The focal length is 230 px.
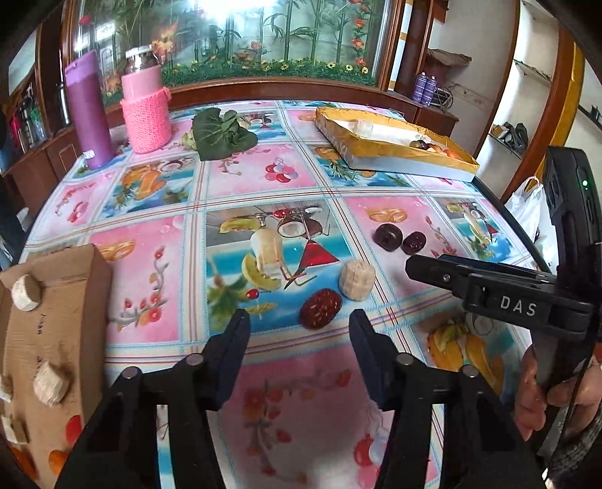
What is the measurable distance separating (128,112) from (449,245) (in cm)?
48.7

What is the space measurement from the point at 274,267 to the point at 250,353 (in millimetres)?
72

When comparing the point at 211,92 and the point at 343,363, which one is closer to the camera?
the point at 343,363

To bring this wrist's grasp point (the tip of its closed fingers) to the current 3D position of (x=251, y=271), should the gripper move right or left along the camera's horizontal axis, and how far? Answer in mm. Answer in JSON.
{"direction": "left", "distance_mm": 38}

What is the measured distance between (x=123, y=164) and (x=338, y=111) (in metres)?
0.408

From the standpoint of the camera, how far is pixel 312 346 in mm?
146

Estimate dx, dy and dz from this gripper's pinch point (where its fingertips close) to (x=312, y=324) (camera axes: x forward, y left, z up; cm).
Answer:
(2.0, -0.8, -1.3)

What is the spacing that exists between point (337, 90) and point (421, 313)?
1.299 metres

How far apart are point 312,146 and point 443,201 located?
220 millimetres

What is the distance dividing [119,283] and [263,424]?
0.161 metres

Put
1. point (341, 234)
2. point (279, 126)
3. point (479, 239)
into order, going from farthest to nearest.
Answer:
point (279, 126) > point (479, 239) > point (341, 234)

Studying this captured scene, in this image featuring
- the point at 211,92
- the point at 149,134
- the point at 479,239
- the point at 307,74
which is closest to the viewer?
the point at 479,239

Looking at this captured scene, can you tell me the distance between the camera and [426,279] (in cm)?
14.3

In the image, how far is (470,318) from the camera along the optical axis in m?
0.167

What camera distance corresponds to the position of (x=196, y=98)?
0.876m

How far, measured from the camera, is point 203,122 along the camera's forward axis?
0.261m

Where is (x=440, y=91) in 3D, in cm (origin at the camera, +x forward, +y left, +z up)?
(105.6, -94.8, 109.1)

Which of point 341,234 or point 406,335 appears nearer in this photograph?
point 406,335

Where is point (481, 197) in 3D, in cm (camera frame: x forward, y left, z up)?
(32.8, -34.3, 10.5)

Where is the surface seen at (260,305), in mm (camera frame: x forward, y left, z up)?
(162, 29, -38)

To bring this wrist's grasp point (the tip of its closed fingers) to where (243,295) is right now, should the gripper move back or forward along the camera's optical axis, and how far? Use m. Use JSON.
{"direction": "forward", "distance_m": 0.035}

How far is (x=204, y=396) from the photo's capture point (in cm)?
6.2

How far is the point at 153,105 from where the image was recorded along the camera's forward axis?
0.248 meters

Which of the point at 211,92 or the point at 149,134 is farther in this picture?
the point at 211,92

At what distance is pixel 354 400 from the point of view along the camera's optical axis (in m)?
0.123

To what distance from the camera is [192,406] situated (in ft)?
0.171

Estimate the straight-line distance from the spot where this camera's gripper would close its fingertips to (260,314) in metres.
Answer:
0.040
